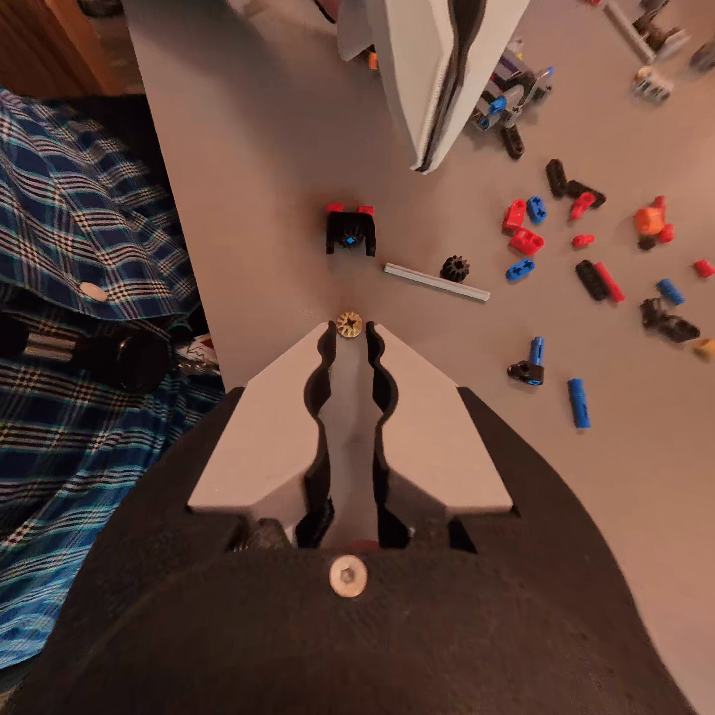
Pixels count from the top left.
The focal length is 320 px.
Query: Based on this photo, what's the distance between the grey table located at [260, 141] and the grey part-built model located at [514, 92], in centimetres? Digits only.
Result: 14.5
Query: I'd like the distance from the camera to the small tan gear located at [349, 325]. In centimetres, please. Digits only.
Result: 15.7
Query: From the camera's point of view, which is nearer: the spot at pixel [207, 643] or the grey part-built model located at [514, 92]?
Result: spot at pixel [207, 643]
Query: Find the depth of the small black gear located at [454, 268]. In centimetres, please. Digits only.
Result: 16.1
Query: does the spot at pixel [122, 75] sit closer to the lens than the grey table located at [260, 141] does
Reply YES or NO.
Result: NO
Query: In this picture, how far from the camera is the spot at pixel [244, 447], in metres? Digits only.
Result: 0.074
